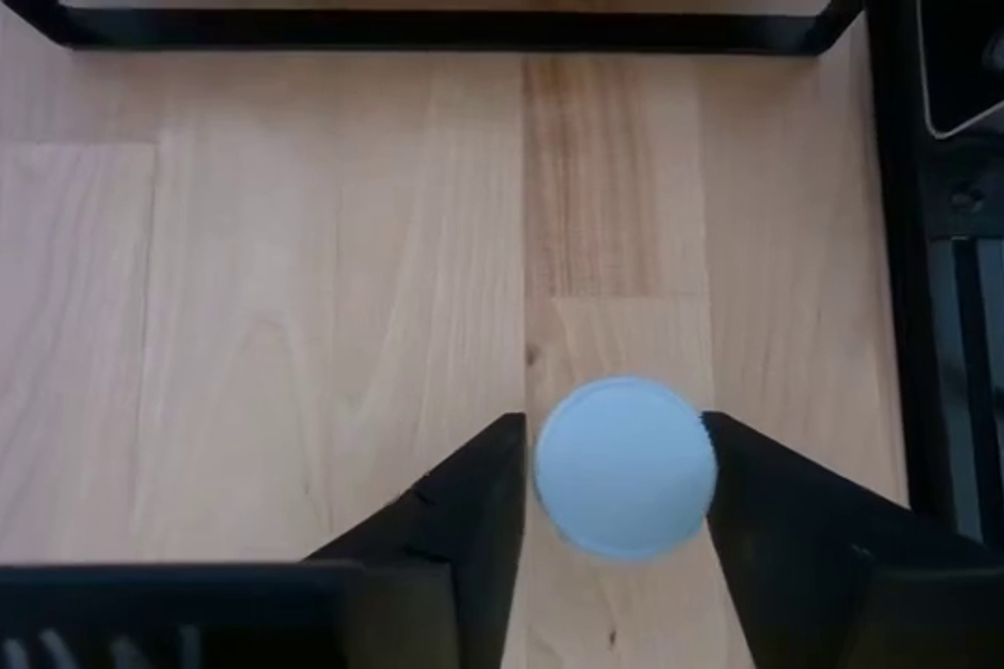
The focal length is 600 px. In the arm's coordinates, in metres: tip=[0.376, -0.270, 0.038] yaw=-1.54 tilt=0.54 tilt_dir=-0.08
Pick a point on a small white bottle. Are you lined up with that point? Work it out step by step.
Small white bottle: at (627, 471)
Where the gripper would land: (609, 445)
Gap right in the image ≈ -0.001 m
Gap up in the image ≈ -0.004 m
Image right, in the arm's axes = (cos(yaw), sin(yaw)) = (cos(-1.54), sin(-1.54)) = (0.031, -1.000)
Image up, in the arm's axes = (-sin(yaw), cos(yaw)) = (1.000, 0.031)
Move = gap right × image right + gap up × image up = -0.001 × (0.031, -1.000) + (-0.004) × (1.000, 0.031) = (-0.004, 0.001) m
New position = tip + move = (0.376, -0.270) + (-0.004, 0.001) = (0.372, -0.269) m
Length of the move = √((-0.004)² + 0.001²) = 0.004 m
Lined up (within 0.02 m)? 0.004 < 0.02, so yes
